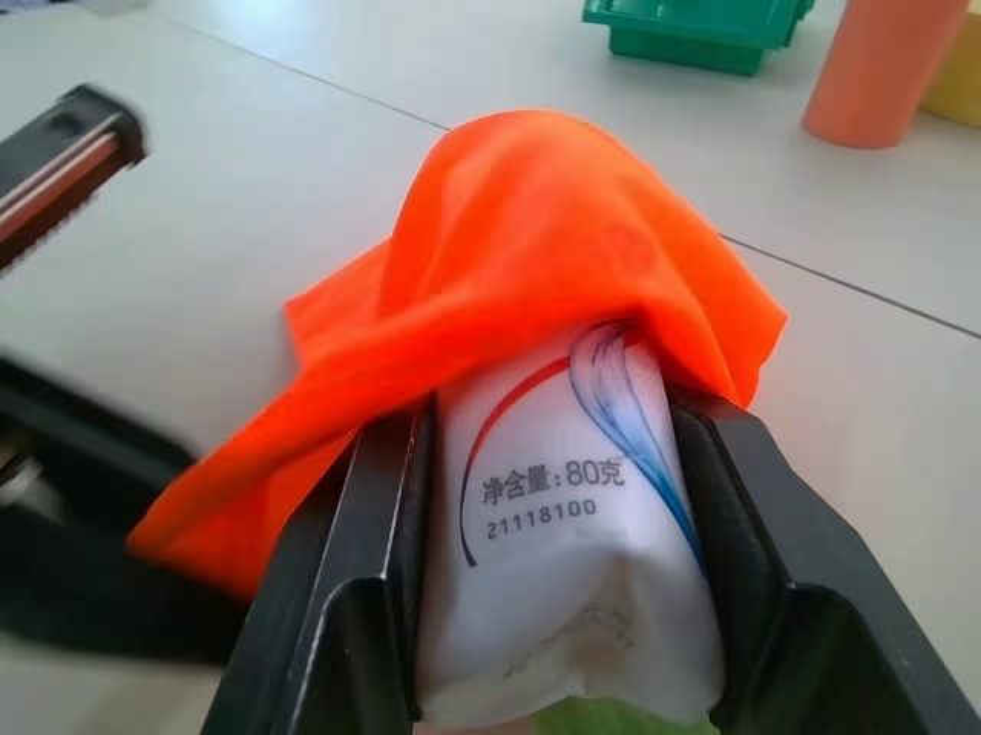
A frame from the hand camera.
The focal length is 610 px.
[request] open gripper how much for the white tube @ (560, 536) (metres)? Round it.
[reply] ~0.03 metres
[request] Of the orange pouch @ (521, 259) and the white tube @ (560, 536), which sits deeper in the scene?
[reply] The orange pouch
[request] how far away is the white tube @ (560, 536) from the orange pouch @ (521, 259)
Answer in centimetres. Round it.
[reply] ~4 centimetres
